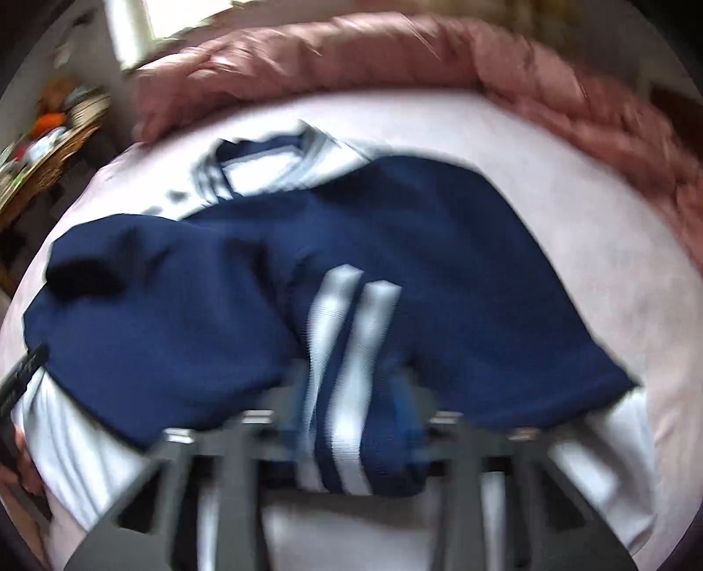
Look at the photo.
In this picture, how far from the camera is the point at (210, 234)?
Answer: 16.7 cm.
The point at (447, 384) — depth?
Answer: 11.9 cm.
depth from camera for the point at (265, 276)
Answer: 15.7 cm.
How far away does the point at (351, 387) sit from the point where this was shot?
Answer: 9.8 cm.
